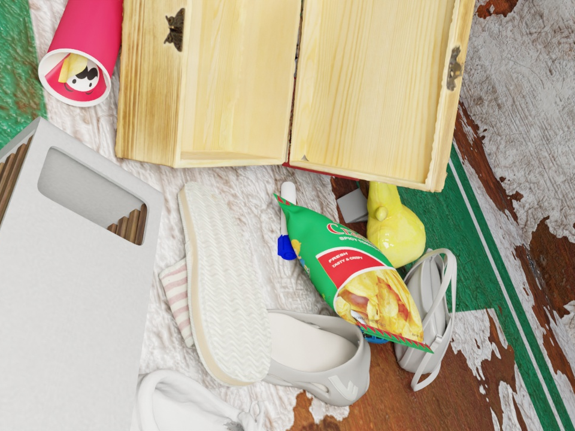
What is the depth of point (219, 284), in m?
0.583
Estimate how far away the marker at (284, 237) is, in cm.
82.5
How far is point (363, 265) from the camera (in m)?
0.729
